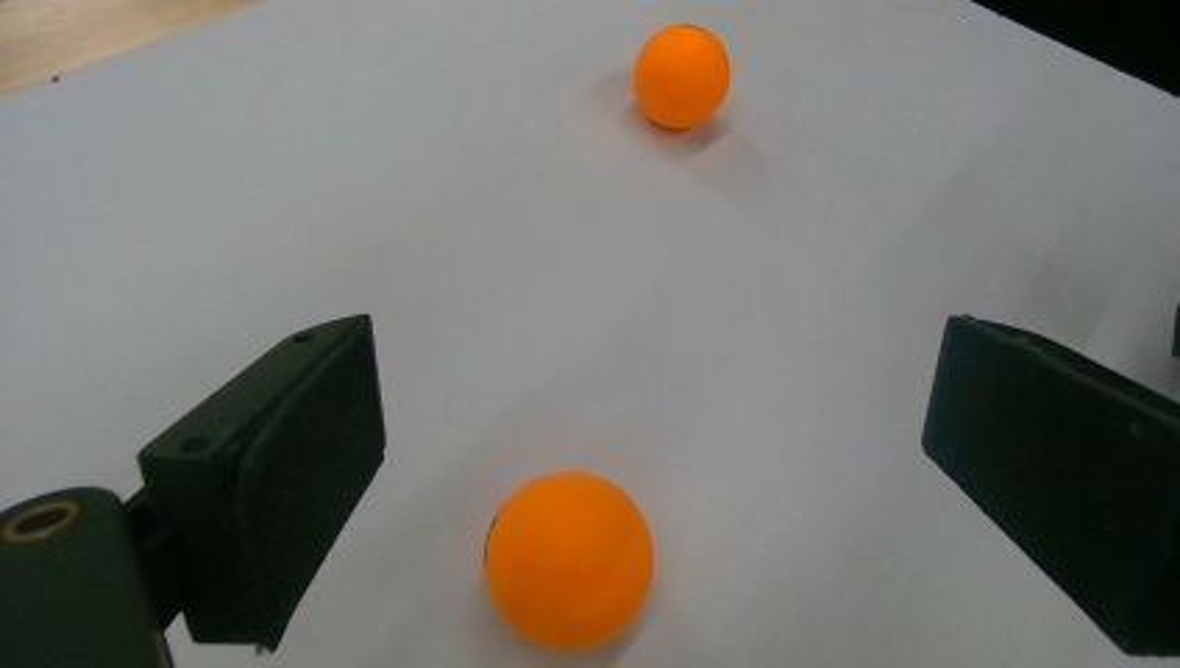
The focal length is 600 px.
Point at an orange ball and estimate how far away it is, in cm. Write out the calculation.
Pixel: (566, 549)
Edges: (485, 560), (652, 560)
Size in pixels = 652 − 485 = 167 px
Physical size ≈ 3.8 cm
Depth = focal length × physical size / size in pixels = 600 × 3.8 / 167 = 13.7 cm
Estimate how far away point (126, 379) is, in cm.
17.5
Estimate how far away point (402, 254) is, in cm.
20.9
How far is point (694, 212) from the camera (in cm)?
23.7
